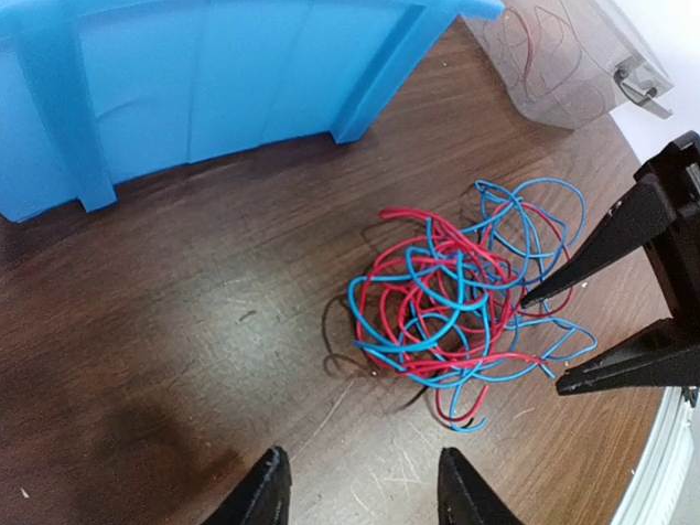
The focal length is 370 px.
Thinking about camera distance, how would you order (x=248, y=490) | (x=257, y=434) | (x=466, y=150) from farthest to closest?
(x=466, y=150) → (x=257, y=434) → (x=248, y=490)

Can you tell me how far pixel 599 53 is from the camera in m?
0.215

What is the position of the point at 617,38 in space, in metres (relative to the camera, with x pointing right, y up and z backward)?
(0.197, 0.169, -0.191)

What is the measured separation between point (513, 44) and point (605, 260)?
0.879ft

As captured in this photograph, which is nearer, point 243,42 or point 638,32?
point 243,42

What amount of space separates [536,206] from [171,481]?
11.72 inches

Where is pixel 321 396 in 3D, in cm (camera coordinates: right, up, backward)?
(-1.3, -6.0, -15.8)

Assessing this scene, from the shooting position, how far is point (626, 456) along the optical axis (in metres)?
0.231

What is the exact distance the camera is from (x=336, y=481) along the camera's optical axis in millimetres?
147

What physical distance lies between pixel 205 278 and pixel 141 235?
0.036m

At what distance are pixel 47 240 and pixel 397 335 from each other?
17.5 centimetres

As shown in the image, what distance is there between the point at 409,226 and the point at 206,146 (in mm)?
117

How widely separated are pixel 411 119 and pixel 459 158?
43 millimetres

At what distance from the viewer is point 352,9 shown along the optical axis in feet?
0.371

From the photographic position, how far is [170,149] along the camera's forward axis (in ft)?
0.484

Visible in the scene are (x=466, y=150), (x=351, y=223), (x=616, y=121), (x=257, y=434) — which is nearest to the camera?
(x=257, y=434)

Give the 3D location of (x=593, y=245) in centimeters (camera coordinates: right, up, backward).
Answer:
(9.6, 0.7, -12.4)

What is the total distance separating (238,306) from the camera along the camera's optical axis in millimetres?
157

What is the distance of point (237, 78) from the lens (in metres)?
0.127

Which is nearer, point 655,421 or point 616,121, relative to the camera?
point 655,421

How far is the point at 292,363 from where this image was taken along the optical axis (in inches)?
6.22

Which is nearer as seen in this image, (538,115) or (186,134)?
(186,134)

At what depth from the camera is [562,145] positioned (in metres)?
0.328
